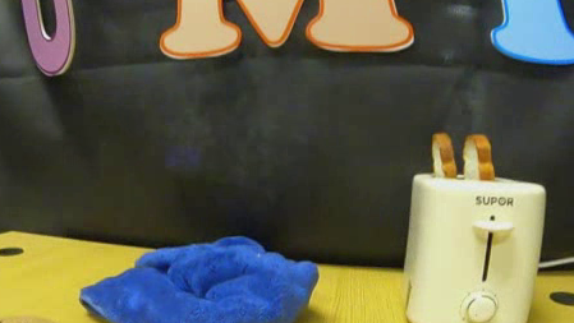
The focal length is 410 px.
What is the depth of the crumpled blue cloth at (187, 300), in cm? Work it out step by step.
Actual size ≈ 22.7 cm
Edges: (95, 316), (316, 280)
Size in the image = sqrt((316 - 95)^2 + (316 - 280)^2) = 224 px
Distance from the camera = focal length * actual size / size in the image = 410 * 22.7 / 224 = 41.5 cm
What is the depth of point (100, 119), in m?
0.661
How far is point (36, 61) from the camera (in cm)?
65.7
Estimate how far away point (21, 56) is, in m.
0.662
